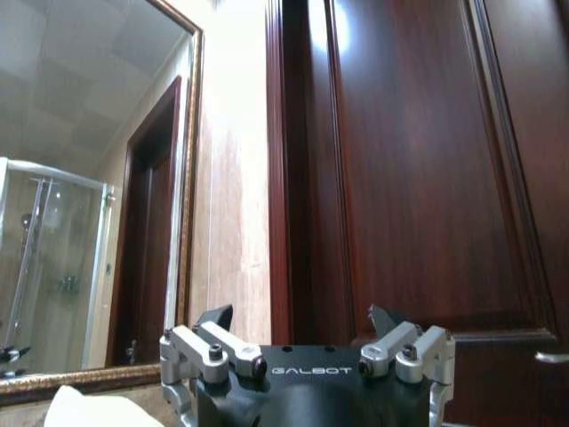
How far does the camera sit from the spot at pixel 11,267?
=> It's roughly 81.4 inches from the lens.
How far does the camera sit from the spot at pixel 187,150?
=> It's roughly 46.6 inches from the lens.
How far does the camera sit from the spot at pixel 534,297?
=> It's roughly 21.4 inches from the lens.
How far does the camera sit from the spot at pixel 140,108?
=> It's roughly 80.3 inches from the lens.
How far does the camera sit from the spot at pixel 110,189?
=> It's roughly 86.3 inches from the lens.
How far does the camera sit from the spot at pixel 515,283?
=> It's roughly 22.4 inches from the lens.
